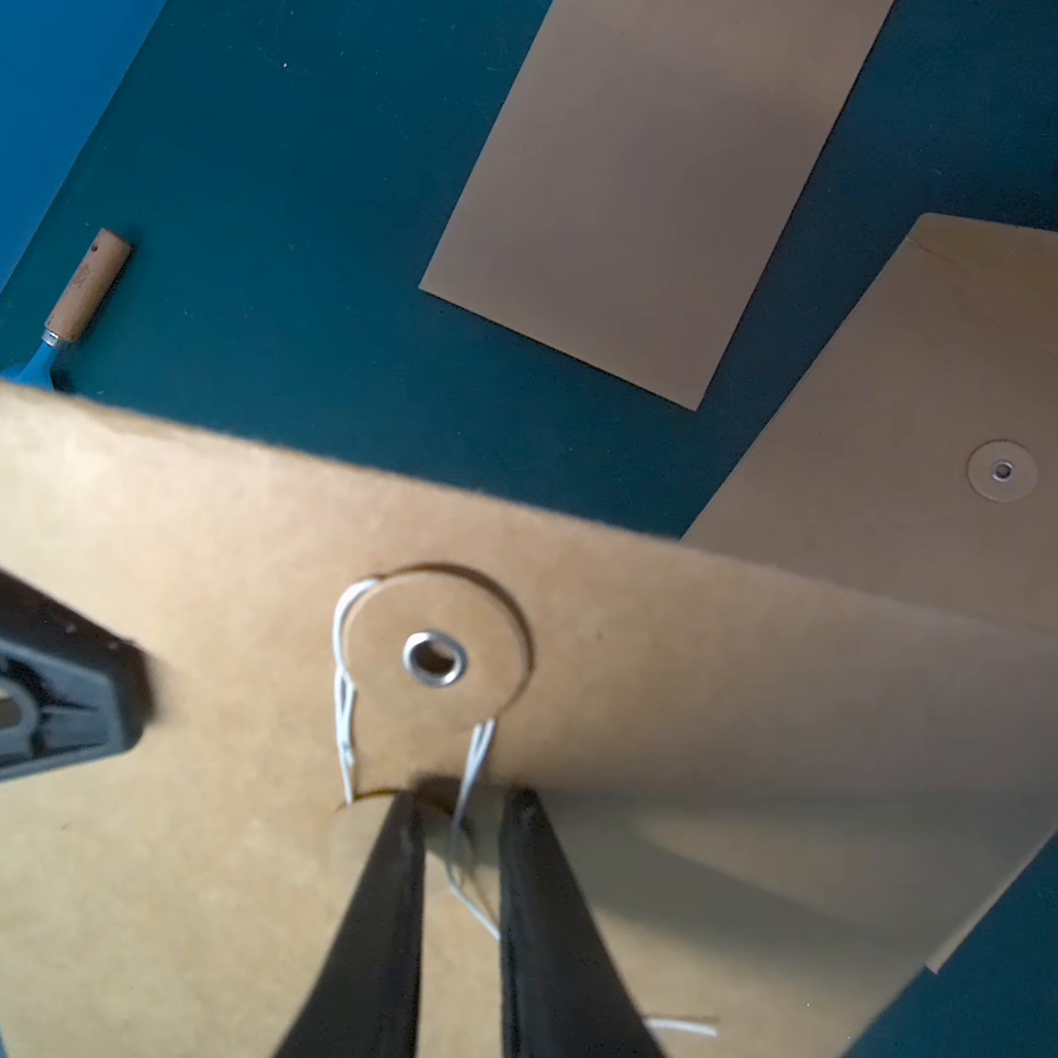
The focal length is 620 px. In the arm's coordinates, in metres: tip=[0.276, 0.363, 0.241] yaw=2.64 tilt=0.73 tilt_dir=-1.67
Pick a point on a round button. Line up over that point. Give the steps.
Round button: pixel (436, 656)
Where the gripper would land: (455, 833)
Gap right in the image ~ 0.004 m
Gap up in the image ~ 0.025 m
Image right, in the arm's axes = (cos(yaw), sin(yaw)) = (cos(2.64), sin(2.64)) = (-0.877, 0.481)
Image up, in the arm's axes = (-sin(yaw), cos(yaw)) = (-0.481, -0.877)
Move = gap right * image right + gap up * image up = 0.004 * (-0.877, 0.481) + 0.025 * (-0.481, -0.877) = (-0.016, -0.020) m
Target = tip + move = (0.276, 0.363) + (-0.016, -0.020) = (0.260, 0.343) m
Length of the move = sqrt((-0.016)**2 + (-0.020)**2) = 0.026 m
Lined up before the move (within 0.02 m)? 0.026 >= 0.02, so no
